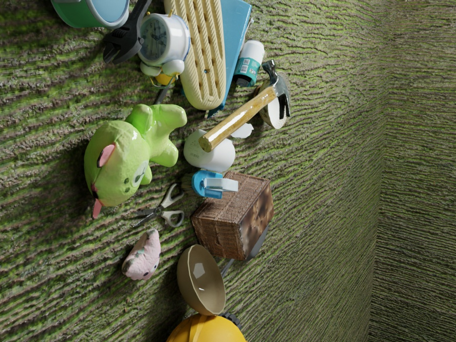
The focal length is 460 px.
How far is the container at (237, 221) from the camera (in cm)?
105.9
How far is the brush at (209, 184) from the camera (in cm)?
96.3
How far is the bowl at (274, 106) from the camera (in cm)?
118.5
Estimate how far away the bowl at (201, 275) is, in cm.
97.7
